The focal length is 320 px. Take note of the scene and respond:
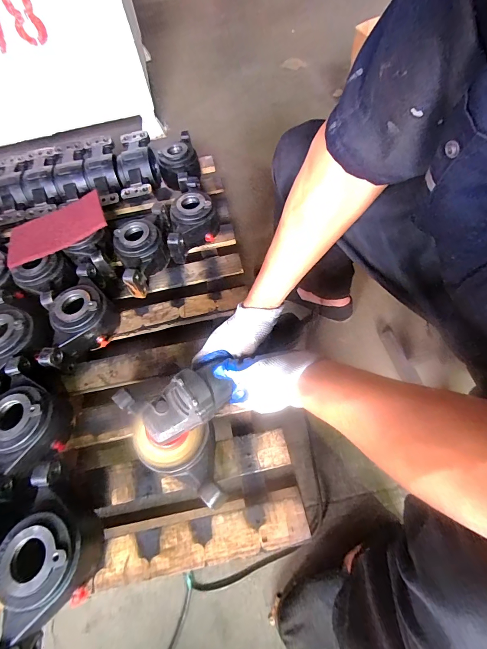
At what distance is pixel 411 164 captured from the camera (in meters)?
0.28

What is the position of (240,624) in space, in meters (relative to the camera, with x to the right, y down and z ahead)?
(-0.006, 0.467, 0.557)

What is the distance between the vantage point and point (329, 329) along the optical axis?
78.3 cm

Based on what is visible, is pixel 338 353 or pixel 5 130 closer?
pixel 338 353

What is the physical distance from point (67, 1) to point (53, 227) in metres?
0.78

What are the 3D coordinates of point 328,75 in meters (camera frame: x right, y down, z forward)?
(0.378, -1.125, 1.326)

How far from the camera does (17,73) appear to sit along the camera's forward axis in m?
0.93

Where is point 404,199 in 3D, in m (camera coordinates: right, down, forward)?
(0.199, -0.158, 0.385)

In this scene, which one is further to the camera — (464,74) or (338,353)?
(338,353)

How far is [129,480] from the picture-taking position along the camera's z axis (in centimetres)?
56.1

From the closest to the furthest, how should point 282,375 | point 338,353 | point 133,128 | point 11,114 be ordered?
1. point 282,375
2. point 338,353
3. point 11,114
4. point 133,128

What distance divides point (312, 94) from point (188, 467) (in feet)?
5.29

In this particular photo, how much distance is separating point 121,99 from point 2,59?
366 millimetres

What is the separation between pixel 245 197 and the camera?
1.02m

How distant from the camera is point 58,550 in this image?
0.44 m

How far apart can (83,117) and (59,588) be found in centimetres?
135.5

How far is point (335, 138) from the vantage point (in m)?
0.30

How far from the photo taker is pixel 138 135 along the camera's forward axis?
88.1 centimetres

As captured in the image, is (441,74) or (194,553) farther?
(194,553)

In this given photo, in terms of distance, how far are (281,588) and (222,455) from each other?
231 mm

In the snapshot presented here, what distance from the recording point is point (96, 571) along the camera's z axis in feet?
1.67

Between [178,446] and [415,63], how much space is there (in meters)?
0.50

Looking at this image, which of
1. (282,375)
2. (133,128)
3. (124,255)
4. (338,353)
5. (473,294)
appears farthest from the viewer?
(133,128)
